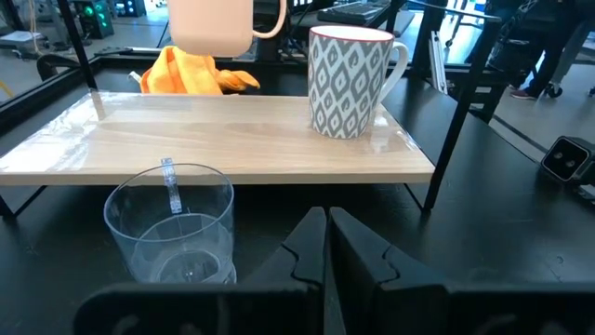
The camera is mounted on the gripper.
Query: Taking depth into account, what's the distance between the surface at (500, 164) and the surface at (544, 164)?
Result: 2.0 inches
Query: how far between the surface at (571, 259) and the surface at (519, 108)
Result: 142.3 inches
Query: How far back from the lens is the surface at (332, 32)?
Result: 11.7 inches
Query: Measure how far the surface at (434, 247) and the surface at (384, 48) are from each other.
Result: 7.5 inches
